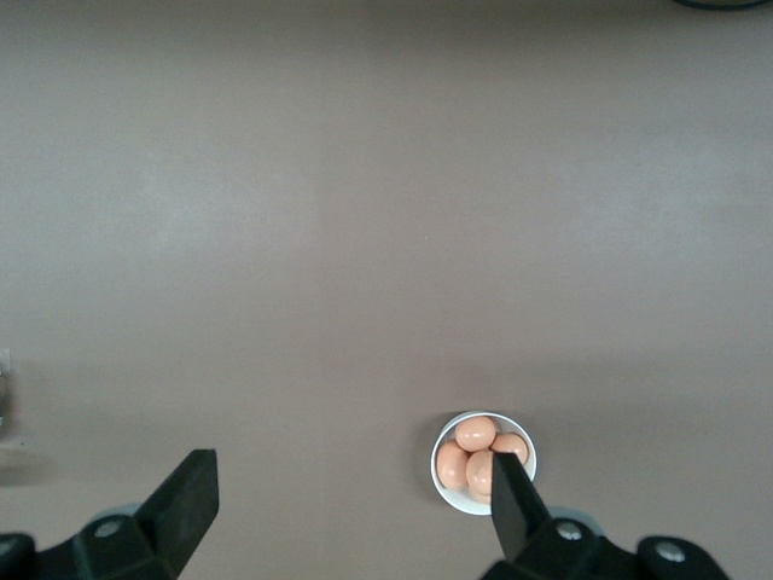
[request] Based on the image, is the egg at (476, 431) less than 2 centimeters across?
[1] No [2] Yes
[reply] [1]
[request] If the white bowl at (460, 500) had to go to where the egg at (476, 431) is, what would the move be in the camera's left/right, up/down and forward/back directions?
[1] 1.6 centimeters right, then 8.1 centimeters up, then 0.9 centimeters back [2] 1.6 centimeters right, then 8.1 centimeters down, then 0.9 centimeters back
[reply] [1]
